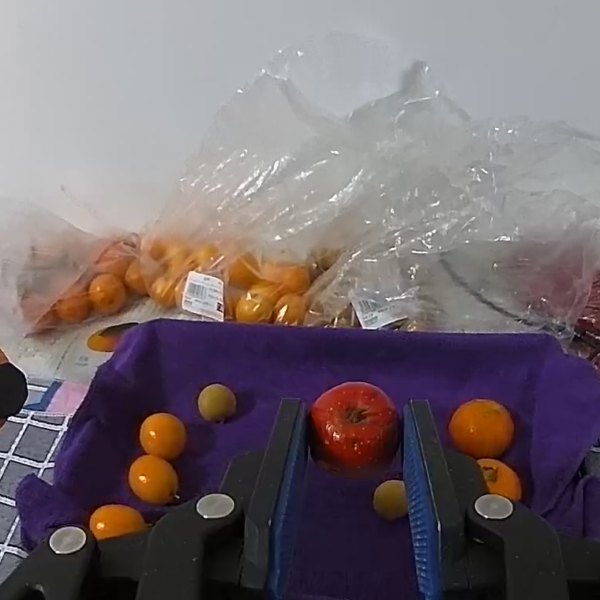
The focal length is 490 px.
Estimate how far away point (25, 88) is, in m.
0.42
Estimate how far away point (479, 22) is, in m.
0.36
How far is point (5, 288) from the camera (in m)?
0.33
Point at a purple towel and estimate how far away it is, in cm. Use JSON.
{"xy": [351, 582], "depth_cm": 24.0}
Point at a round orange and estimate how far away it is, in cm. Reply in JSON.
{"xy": [500, 478], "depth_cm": 25.2}
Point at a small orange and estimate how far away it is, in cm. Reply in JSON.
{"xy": [483, 429], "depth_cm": 29.0}
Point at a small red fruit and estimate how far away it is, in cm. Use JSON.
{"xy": [355, 418], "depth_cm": 11.1}
